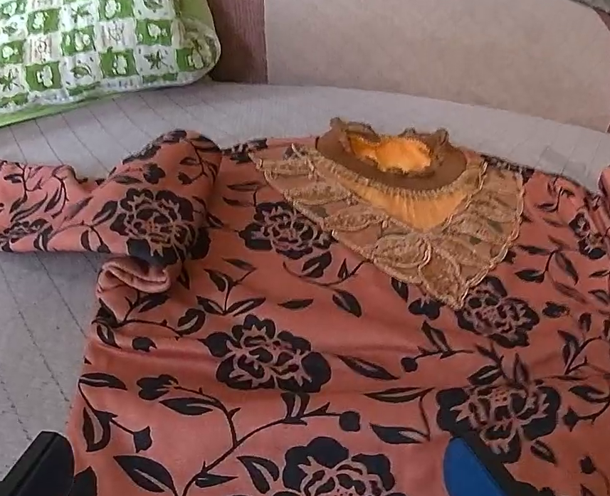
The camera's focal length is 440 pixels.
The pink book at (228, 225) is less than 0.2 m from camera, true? I can't tell, because I don't see any pink book.
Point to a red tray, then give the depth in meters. I can't tell, because I don't see any red tray.
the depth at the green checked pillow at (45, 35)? The camera is 0.436 m from the green checked pillow at (45, 35).
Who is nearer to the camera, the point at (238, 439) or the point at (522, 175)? That would be the point at (238, 439).
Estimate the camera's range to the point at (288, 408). 0.212 m, roughly.
